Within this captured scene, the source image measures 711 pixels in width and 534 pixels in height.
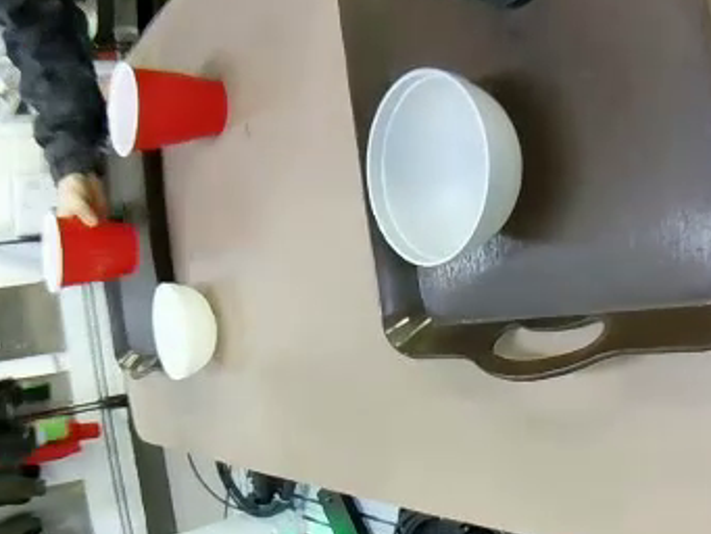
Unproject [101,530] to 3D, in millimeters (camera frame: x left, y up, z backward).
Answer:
(1589, -1585, -4282)

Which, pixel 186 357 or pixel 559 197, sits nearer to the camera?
pixel 559 197

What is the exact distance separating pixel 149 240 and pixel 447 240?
0.618m

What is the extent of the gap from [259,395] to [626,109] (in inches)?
20.91

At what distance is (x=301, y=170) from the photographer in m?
0.674

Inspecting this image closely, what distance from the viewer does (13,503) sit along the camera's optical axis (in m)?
4.000

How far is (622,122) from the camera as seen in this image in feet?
1.249

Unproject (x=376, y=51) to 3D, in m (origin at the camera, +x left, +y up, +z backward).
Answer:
(-0.014, 0.160, -0.546)

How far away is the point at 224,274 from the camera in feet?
2.769

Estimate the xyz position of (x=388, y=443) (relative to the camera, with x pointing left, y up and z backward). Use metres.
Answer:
(-0.026, -0.140, -0.592)

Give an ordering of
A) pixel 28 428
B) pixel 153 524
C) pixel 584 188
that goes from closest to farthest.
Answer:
pixel 584 188 → pixel 28 428 → pixel 153 524

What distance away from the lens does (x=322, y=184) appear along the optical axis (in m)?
0.649

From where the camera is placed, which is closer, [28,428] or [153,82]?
[153,82]

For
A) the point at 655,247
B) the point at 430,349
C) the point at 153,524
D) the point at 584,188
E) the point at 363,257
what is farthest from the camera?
the point at 153,524

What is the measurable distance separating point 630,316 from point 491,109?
0.135 m

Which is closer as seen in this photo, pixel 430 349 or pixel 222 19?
pixel 430 349

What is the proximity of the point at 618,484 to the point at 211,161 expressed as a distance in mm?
598

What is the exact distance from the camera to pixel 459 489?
0.522 meters

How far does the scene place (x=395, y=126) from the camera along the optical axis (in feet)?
1.553

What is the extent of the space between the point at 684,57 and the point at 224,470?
1.018 meters

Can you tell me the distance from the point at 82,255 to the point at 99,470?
3800 mm

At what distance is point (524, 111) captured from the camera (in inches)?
17.26

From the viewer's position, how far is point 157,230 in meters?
0.975
